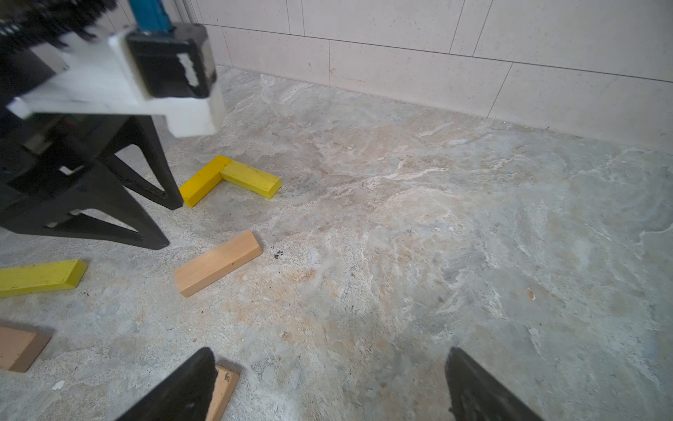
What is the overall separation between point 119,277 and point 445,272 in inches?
14.32

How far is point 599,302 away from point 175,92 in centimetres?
37.0

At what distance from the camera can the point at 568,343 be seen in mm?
205

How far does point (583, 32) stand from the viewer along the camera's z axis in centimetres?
31.9

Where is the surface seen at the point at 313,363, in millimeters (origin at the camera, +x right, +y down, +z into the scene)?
(-11, 115, 207)

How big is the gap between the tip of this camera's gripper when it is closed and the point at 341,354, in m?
0.13

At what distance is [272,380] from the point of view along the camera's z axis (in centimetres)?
20.2

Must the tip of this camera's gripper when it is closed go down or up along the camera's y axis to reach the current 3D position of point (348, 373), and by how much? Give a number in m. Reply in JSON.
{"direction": "down", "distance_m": 0.069}

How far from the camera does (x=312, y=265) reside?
0.26 m

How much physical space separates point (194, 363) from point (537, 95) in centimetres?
53.9

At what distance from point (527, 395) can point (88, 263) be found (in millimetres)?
463

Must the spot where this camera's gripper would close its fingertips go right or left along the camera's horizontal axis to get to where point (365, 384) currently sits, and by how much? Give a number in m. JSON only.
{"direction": "right", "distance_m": 0.032}

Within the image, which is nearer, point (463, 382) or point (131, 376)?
point (463, 382)

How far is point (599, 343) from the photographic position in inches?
7.99

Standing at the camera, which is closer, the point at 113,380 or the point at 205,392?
the point at 205,392

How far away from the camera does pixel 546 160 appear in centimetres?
34.4

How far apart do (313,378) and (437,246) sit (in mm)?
182

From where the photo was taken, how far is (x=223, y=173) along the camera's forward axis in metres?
0.35

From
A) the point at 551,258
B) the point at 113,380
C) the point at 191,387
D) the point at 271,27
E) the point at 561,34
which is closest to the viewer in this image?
the point at 191,387

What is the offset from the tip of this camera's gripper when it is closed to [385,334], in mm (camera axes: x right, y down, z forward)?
(54, 45, 122)

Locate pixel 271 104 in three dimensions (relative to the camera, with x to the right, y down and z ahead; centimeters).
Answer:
(-11.5, -22.9, 49.2)

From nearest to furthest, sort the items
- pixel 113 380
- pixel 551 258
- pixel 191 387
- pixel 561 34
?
pixel 191 387 < pixel 113 380 < pixel 551 258 < pixel 561 34

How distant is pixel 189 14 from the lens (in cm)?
60.1

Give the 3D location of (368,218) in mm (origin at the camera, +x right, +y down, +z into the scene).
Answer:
(53, -5, 299)

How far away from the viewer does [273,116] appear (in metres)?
0.46

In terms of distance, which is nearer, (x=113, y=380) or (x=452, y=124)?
(x=113, y=380)

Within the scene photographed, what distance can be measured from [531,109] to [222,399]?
0.56m
